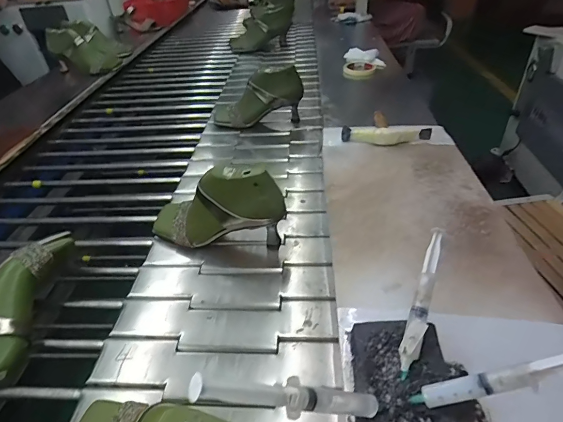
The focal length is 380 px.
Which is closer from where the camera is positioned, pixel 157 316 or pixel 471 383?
pixel 471 383

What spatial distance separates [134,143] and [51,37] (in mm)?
626

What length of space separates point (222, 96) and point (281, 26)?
24.87 inches

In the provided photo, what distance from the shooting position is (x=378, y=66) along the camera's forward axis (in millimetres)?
1115

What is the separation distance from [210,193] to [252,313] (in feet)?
0.597

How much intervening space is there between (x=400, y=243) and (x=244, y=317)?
0.233 m

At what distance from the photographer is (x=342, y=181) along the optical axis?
0.633m

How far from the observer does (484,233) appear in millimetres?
518

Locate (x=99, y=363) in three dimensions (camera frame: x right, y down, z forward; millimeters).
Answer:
(-223, 187, 461)

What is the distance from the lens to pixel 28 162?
910 millimetres

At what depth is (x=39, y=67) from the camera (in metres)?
1.782

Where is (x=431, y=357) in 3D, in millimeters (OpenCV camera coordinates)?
(141, 137, 352)

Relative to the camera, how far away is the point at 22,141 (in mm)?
881

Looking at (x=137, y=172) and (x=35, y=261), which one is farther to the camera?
(x=137, y=172)

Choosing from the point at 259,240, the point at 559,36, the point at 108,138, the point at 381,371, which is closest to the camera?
the point at 381,371

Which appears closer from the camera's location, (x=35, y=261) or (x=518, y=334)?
(x=518, y=334)

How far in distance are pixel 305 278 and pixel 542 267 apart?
0.602 m

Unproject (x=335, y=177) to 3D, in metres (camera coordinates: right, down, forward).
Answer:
(0.092, -0.057, 0.645)

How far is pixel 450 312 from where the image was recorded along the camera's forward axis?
0.422 m

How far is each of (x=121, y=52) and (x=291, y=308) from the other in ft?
4.481

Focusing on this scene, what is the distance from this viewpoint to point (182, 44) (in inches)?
69.60

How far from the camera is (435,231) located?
0.393 m

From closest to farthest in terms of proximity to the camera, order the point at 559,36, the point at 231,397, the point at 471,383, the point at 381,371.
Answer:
the point at 231,397, the point at 471,383, the point at 381,371, the point at 559,36
